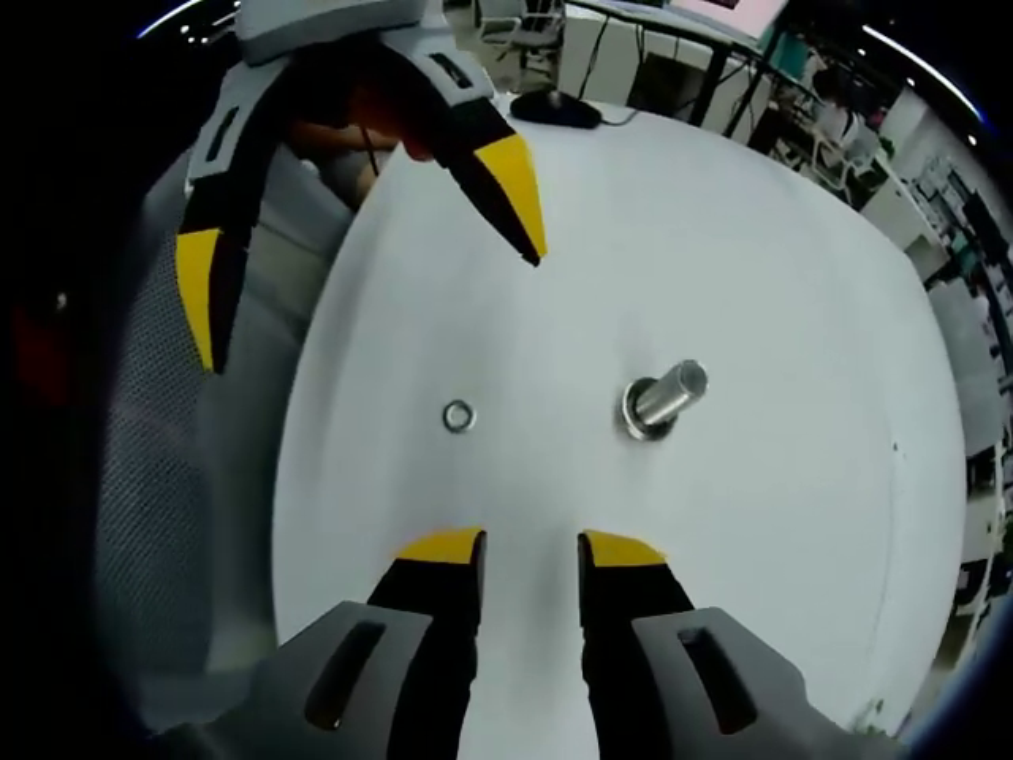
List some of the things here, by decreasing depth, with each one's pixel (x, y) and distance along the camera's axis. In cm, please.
- black computer mouse: [545, 106]; 29.4 cm
- small metal ring: [459, 417]; 19.1 cm
- small metal ring: [638, 429]; 17.5 cm
- silver metal bolt: [649, 407]; 16.0 cm

